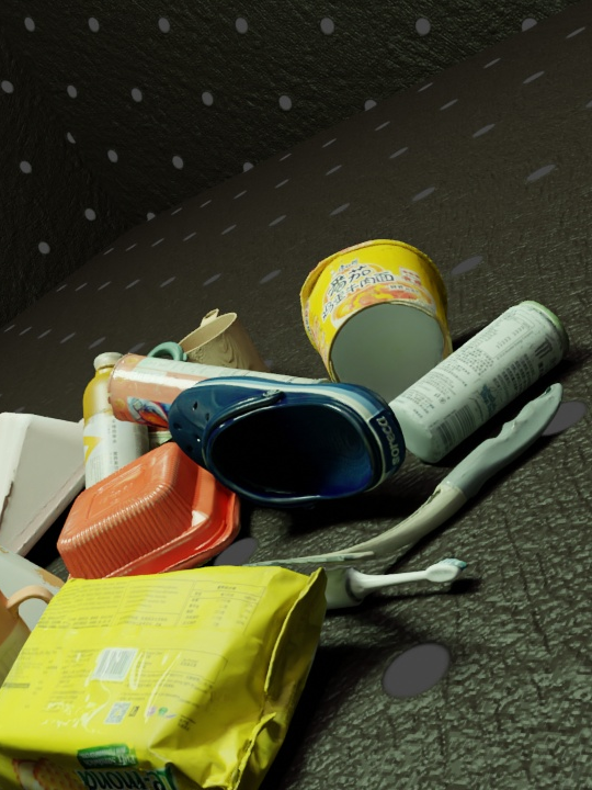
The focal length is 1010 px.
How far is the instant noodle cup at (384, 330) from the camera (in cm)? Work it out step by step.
Edges: (385, 240), (385, 400)
True size parallel to the image plane ~ 14.6 cm
Size in the image = 400 - 240 = 160 px
Distance = focal length * true size / size in the image = 1010 * 14.6 / 160 = 92.2 cm
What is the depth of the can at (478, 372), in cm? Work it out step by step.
Edges: (404, 442), (559, 319)
True size parallel to the image plane ~ 15.4 cm
Size in the image = sqrt((559 - 404)**2 + (442 - 319)**2) = 198 px
Distance = focal length * true size / size in the image = 1010 * 15.4 / 198 = 78.6 cm
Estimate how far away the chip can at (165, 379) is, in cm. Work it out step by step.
Edges: (121, 356), (318, 382)
True size parallel to the image plane ~ 18.7 cm
Size in the image = sqrt((318 - 121)**2 + (382 - 356)**2) = 199 px
Distance = focal length * true size / size in the image = 1010 * 18.7 / 199 = 94.9 cm
